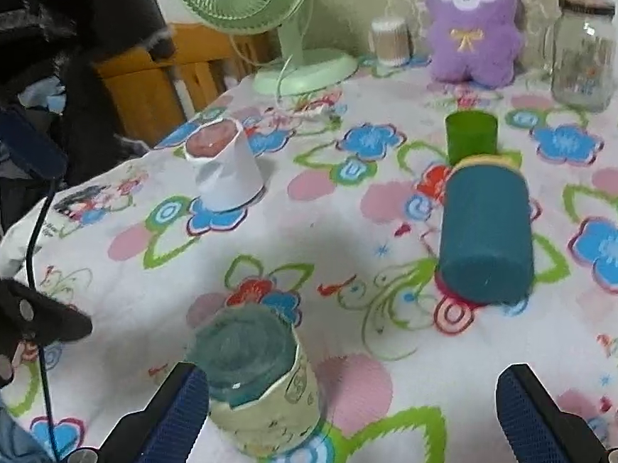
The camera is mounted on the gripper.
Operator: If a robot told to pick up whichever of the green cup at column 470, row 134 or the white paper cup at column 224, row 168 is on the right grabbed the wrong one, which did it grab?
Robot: the white paper cup
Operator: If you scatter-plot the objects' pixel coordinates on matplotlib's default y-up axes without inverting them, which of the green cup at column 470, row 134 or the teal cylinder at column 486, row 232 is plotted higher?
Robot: the teal cylinder
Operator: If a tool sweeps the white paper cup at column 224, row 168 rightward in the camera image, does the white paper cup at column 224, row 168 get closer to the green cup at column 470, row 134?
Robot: yes
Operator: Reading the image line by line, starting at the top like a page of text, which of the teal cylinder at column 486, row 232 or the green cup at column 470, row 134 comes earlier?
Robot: the green cup
